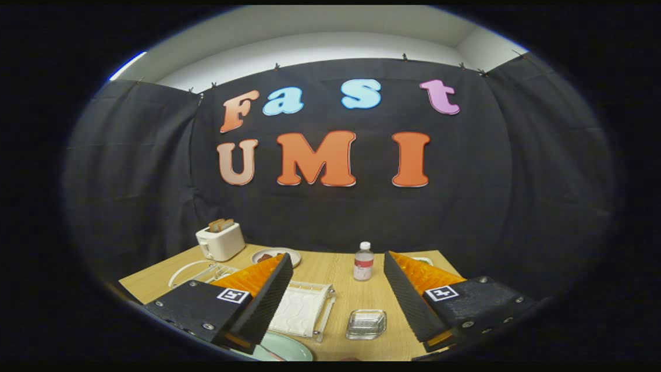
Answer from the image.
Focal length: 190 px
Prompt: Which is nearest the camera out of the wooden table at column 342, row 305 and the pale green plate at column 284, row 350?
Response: the pale green plate

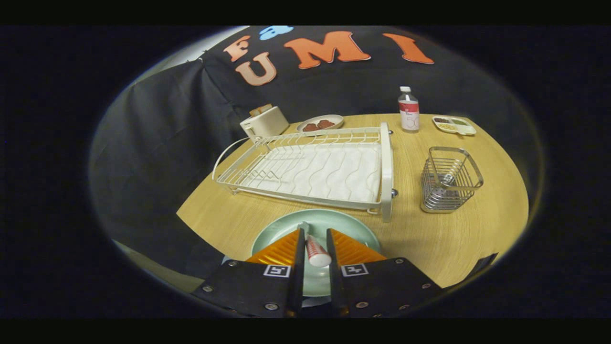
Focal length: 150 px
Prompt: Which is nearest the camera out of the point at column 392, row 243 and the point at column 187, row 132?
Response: the point at column 392, row 243

